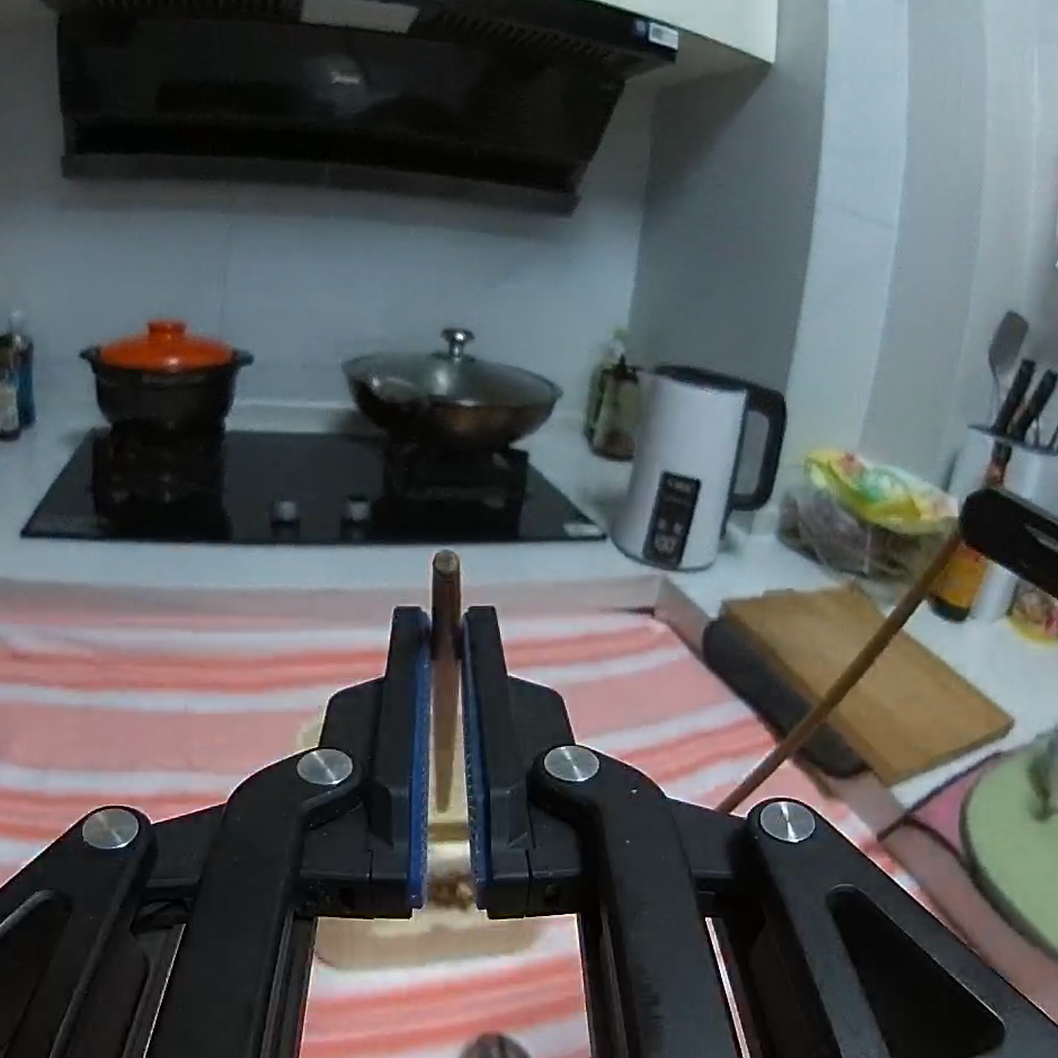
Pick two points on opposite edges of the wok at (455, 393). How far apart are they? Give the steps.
Real span ≈ 25.4 cm
Edge pixels: (370, 421), (528, 371)
Span in the image = sqrt((528 - 370)^2 + (421 - 371)^2) = 166 px
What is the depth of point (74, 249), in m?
1.070
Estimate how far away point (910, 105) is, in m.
0.813
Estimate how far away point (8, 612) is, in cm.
62.8
